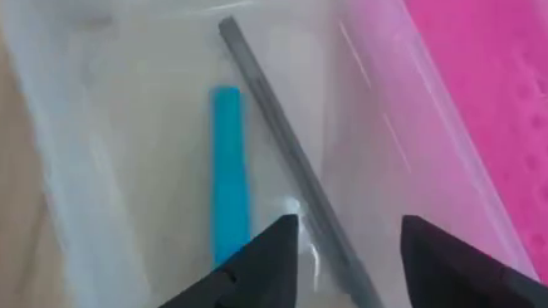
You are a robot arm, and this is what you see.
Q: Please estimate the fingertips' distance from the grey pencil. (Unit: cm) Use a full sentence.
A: The grey pencil is located 5.9 centimeters from the end effector's fingertips.
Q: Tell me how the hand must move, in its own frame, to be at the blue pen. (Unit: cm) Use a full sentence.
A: The arm brings its fingertips to the blue pen by translating the gripper 3.9 centimeters left, 0.0 centimeters up and 4.2 centimeters forward.
